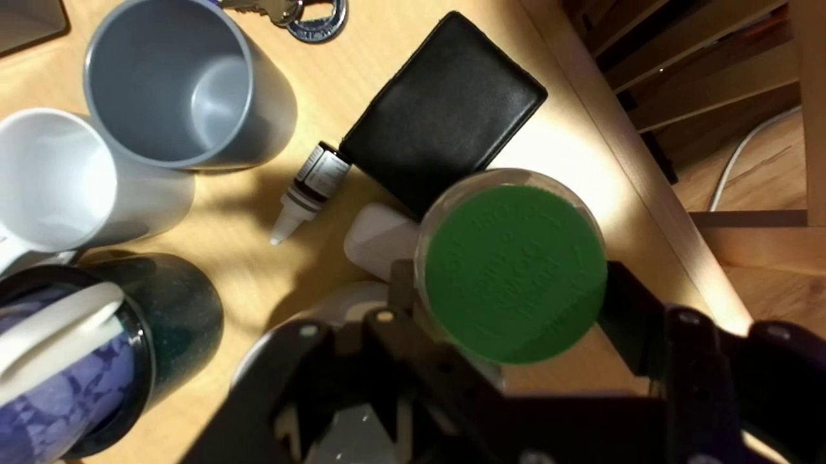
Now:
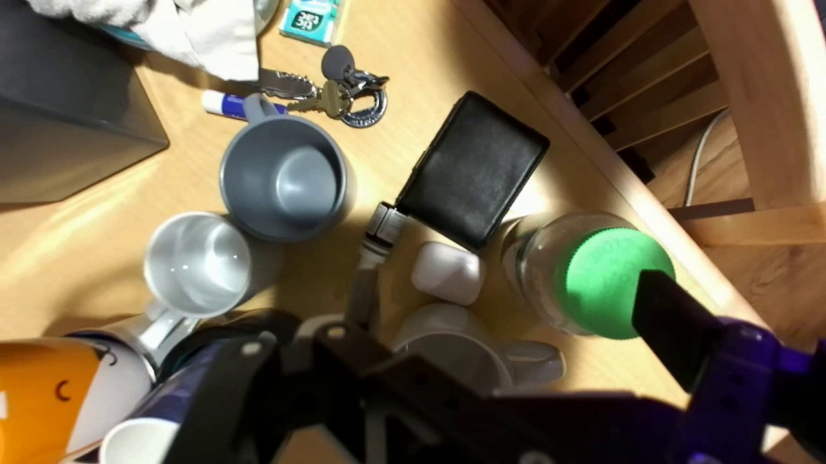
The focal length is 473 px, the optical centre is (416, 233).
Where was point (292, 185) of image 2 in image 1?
[212, 104]
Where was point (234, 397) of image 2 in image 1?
on the gripper
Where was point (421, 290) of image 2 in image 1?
[353, 262]
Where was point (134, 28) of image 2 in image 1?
out of view
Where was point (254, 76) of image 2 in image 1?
out of view
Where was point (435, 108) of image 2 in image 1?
[410, 32]
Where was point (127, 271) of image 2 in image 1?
out of view
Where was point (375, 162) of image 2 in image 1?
[323, 90]
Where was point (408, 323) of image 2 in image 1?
[327, 300]
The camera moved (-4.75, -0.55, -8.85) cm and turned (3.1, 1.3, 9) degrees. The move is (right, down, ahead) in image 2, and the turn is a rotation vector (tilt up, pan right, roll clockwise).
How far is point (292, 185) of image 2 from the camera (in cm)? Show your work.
In image 1: (212, 104)
Lens distortion: small
Without the rotation = (212, 104) rotated by (-3.1, -1.3, -9) degrees = (186, 164)
Shift in x = 186 - 292 = -106 px
Pixels from centre = 186 - 416 = -230 px
Depth = (focal length * move right - pixels from centre * move ahead) / shift = (473 * (-4.75) - (-230) * (-8.85)) / (-106) = (-2246.75 - 2035.5) / (-106) = -4282.25 / (-106) = 40.4 cm
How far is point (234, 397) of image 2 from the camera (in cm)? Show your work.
In image 1: it moves with the camera, so can't triangulate
Estimated depth ≈ 9.1 cm
